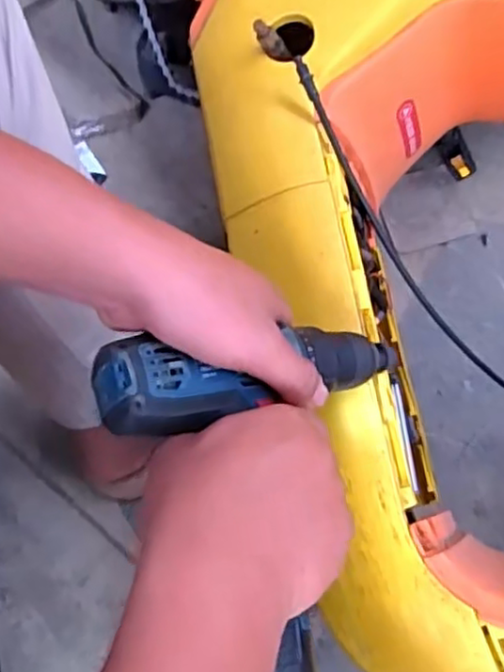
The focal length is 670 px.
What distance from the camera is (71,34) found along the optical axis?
0.872 meters

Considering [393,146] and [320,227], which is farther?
[393,146]

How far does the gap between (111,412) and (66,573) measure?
1.454 feet

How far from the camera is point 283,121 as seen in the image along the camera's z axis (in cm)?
52.1

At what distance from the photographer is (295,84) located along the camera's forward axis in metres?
0.520

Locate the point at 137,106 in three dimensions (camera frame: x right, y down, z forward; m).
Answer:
(-0.133, -0.269, 0.827)

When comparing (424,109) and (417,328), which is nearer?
(424,109)

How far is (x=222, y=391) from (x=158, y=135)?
54.9 centimetres

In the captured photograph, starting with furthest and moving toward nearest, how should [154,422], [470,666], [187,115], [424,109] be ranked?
[187,115]
[424,109]
[470,666]
[154,422]

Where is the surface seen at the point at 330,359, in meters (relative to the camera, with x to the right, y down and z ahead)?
(0.046, 0.014, 0.389)

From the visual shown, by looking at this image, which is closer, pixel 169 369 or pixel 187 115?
pixel 169 369

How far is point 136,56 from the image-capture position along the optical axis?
84.8 centimetres

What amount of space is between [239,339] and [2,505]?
0.507 metres

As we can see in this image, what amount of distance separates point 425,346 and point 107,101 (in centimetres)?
47.2

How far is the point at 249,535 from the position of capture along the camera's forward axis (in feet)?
0.854

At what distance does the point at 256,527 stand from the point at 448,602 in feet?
0.615

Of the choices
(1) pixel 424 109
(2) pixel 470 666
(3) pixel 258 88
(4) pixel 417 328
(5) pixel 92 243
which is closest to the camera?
(5) pixel 92 243

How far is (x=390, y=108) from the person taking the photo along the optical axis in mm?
566

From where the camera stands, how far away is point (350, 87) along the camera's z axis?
533 mm

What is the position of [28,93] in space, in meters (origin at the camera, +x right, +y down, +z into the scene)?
(-0.124, -0.135, 0.399)

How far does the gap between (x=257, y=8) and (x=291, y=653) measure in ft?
1.561

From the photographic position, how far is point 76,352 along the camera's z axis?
50.5cm

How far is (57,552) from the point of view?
2.322ft
